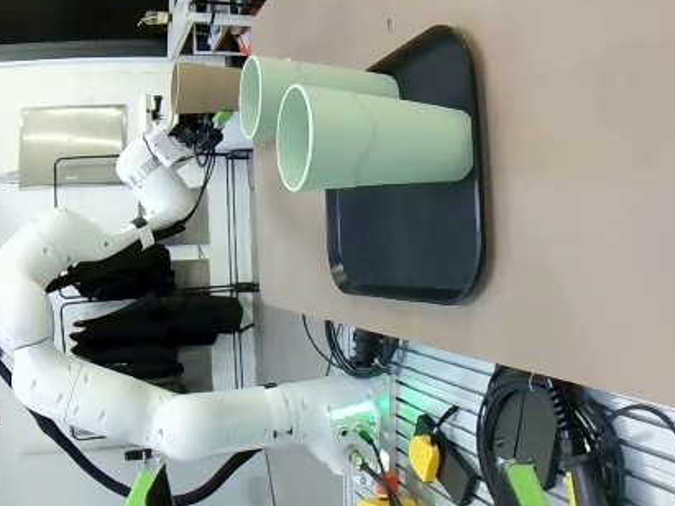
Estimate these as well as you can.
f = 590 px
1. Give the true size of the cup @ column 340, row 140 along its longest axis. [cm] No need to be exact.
17
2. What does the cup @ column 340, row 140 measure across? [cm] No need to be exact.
7
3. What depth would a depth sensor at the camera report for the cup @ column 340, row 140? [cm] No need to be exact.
44
